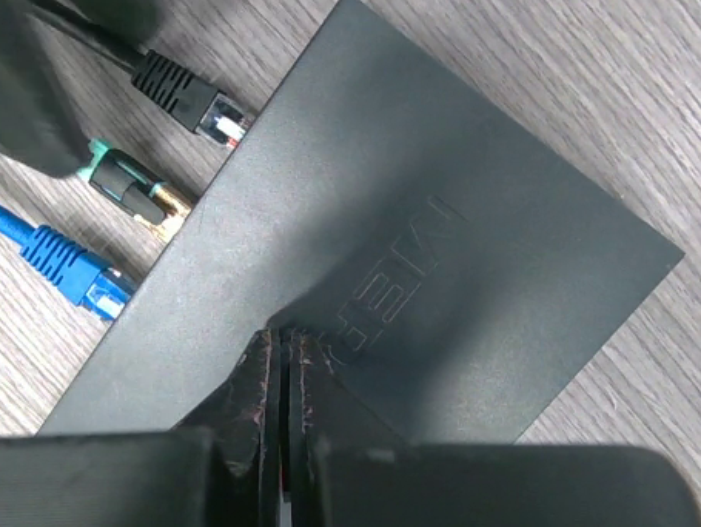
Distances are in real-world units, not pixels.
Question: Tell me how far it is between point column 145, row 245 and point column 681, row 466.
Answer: Just about 6.6 inches.

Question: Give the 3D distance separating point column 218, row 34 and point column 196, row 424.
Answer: I get 4.6 inches.

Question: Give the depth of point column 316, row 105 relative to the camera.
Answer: 5.6 inches, roughly.

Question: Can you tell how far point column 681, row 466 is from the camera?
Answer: 7.0 inches.

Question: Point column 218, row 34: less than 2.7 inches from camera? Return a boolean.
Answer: false

